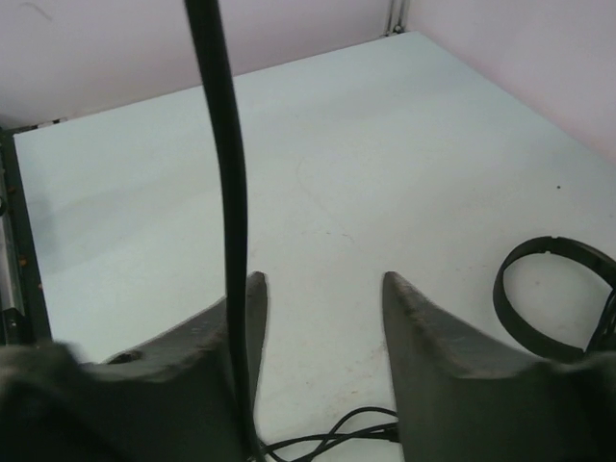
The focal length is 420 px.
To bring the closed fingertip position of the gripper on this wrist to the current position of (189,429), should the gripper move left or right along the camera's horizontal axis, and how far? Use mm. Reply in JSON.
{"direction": "left", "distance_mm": 25}

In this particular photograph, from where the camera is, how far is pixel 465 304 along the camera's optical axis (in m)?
0.42

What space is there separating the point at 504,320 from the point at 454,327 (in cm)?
34.1

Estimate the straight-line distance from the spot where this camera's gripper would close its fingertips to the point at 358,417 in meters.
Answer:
0.25

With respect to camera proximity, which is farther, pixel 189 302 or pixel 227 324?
pixel 189 302

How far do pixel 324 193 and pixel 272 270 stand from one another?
0.419 feet

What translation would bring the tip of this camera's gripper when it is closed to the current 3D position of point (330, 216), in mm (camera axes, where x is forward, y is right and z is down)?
(342, 22, -36)

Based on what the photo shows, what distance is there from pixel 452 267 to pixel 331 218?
0.15 metres

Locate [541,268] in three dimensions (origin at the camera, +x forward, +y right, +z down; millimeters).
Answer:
(446, 258, 41)

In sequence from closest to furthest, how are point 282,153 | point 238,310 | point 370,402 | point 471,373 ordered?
point 471,373
point 238,310
point 370,402
point 282,153

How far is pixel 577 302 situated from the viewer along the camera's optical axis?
0.42 meters

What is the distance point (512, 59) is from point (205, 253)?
557 millimetres

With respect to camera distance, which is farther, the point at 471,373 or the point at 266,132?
the point at 266,132

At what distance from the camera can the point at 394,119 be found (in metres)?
0.61

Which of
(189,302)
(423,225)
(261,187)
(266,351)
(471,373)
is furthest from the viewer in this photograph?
(261,187)

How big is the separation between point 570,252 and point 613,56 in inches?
10.86

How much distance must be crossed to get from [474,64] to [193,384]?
77.7 cm

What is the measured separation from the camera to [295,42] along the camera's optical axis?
2.543 feet

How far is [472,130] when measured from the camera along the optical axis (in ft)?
1.96

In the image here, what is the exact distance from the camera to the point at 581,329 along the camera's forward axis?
1.309ft

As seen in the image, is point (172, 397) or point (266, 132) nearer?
point (172, 397)

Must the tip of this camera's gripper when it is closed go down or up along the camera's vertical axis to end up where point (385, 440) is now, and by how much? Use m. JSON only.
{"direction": "down", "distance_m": 0.155}

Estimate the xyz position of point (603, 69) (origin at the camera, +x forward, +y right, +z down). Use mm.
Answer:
(526, 390, -213)

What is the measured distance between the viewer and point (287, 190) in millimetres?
517

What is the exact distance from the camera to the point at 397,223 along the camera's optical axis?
0.48 m

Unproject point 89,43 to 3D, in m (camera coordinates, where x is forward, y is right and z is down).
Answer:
(0.617, -0.321, -0.275)

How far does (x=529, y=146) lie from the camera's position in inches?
22.69
